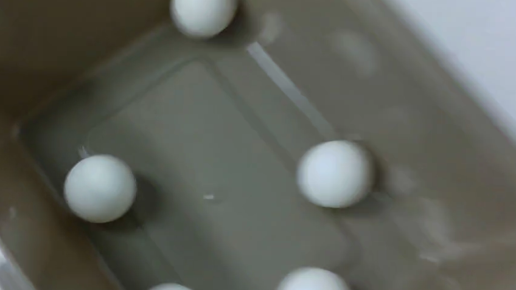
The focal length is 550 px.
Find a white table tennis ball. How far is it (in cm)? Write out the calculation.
Pixel: (99, 186)
Edges: (64, 189), (135, 189)
Apparent span = 135 - 64 = 71 px
Physical span ≈ 4.1 cm
Distance from the camera = focal length * physical span / apparent span = 550 * 4.1 / 71 = 31.8 cm
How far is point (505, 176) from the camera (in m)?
0.259
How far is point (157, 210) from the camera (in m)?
0.352
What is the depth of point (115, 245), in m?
0.346
